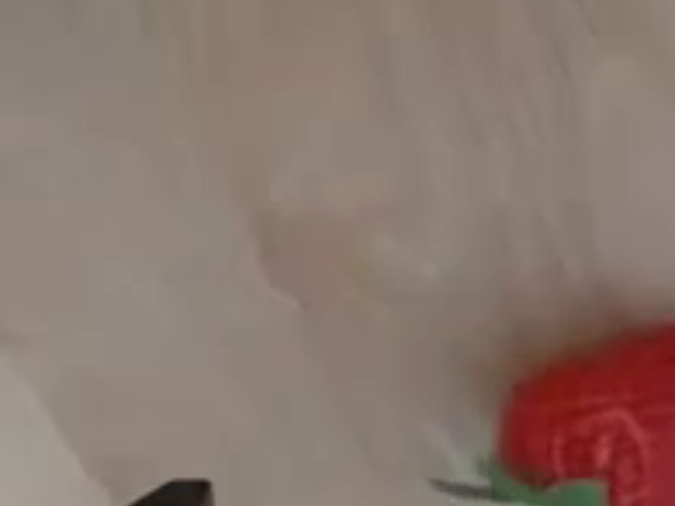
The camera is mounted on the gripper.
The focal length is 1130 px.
How far back from the lens is pixel 32,278?
Answer:
Roughly 7 inches.
Work out how far pixel 178,227 is from the camera's viewpoint.
Answer:
Roughly 7 inches.
distance from camera to pixel 403,407?
Answer:
Roughly 7 inches.
How far is pixel 32,278 away from pixel 178,227?
Answer:
Roughly 1 inch.
Along the viewing direction, how far away is pixel 368,29?
Answer:
Roughly 6 inches.
Tell me the distance from the viewpoint to pixel 420,490.
Answer:
Roughly 8 inches.
